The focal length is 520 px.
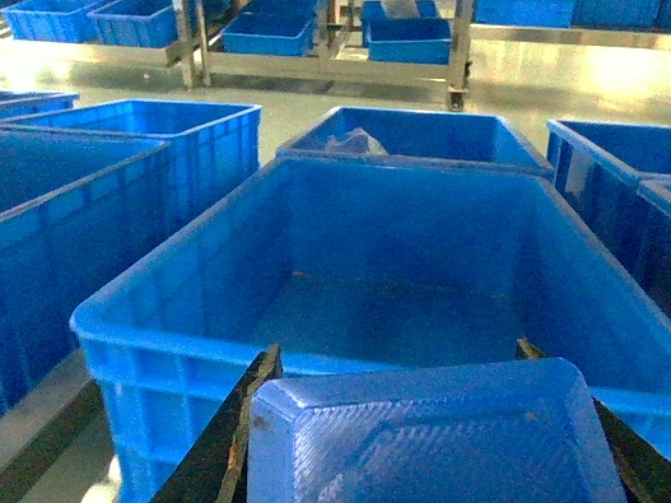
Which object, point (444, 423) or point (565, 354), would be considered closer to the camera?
point (444, 423)

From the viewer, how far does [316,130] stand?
827 millimetres

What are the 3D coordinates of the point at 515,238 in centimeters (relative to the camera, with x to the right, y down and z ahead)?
(21.3, -1.5, 60.4)

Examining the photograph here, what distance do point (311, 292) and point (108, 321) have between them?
0.374 meters

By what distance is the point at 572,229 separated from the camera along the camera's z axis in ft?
1.414

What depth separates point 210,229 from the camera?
1.345 feet

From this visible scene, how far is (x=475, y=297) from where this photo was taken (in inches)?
24.57

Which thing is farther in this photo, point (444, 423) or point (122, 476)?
point (122, 476)

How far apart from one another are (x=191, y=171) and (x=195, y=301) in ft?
1.486

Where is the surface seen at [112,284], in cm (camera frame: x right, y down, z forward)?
(-12.8, 1.9, 29.8)

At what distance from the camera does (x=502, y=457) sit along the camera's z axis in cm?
6.1

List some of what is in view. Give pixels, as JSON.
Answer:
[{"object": "empty blue bin", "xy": [409, 282]}]

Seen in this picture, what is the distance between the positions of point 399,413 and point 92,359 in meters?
0.243

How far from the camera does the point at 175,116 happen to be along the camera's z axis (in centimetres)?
112.3

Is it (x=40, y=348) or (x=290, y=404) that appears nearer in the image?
(x=290, y=404)

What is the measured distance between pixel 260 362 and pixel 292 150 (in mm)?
563

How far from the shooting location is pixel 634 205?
1.966 feet

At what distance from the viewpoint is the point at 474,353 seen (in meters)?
0.530
